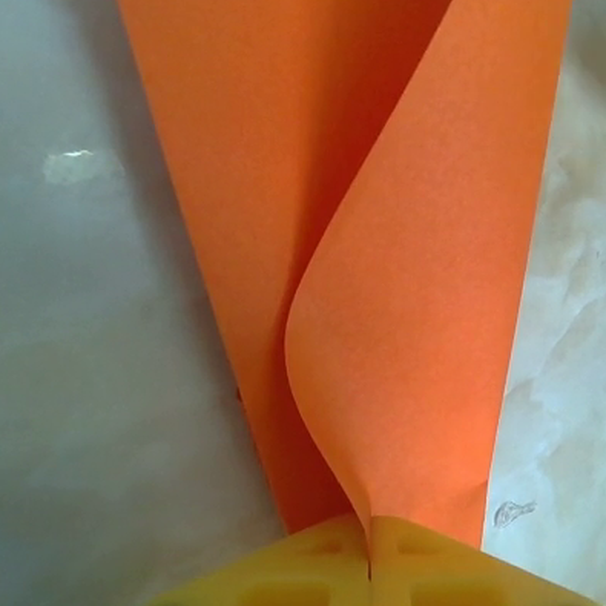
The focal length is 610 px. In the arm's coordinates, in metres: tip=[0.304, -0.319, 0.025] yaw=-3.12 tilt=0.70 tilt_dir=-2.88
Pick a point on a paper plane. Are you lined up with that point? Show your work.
Paper plane: pixel (399, 260)
Going straight down, the gripper lands at: (333, 515)
Offset right in the picture ≈ 0.009 m
Offset up in the picture ≈ 0.043 m
Picture right, in the arm's axes = (cos(yaw), sin(yaw)) = (cos(-3.12), sin(-3.12)) = (-1.000, -0.022)
Picture up, in the arm's axes = (-sin(yaw), cos(yaw)) = (0.022, -1.000)
Move = offset right * picture right + offset up * picture up = 0.009 * (-1.000, -0.022) + 0.043 * (0.022, -1.000) = (-0.008, -0.043) m
Target = tip + move = (0.304, -0.319) + (-0.008, -0.043) = (0.296, -0.362) m
Length of the move = sqrt((-0.008)^2 + (-0.043)^2) = 0.044 m
Lined up (within 0.02 m)? 0.044 >= 0.02, so no
